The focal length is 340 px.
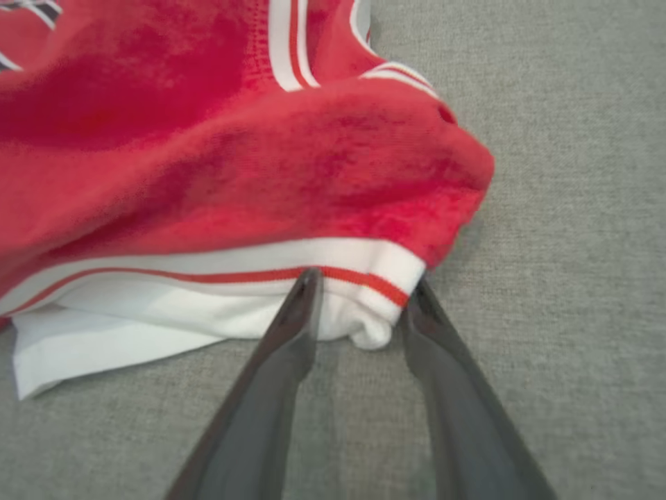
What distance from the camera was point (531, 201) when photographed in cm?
10.7

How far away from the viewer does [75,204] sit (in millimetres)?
92

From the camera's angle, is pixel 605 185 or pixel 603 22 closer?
pixel 605 185

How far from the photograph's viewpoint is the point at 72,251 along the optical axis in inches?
4.01

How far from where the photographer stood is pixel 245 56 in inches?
5.10

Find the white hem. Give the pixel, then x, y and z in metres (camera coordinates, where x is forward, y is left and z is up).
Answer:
[216, 260], at (0.107, 0.036, -0.003)

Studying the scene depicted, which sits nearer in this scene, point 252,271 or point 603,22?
point 252,271

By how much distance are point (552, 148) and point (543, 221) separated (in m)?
0.030

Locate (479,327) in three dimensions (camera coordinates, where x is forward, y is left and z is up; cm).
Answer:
(9.4, -4.1, -2.2)

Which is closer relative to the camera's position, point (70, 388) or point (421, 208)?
point (421, 208)

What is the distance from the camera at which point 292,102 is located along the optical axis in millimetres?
84

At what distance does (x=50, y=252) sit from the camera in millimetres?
101

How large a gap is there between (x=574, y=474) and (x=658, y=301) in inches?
2.00

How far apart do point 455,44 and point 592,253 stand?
0.375ft

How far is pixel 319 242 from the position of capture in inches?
3.97

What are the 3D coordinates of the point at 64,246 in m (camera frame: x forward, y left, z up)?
(0.100, 0.078, 0.001)

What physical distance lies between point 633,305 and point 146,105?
0.523 feet

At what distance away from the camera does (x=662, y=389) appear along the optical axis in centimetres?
7.8
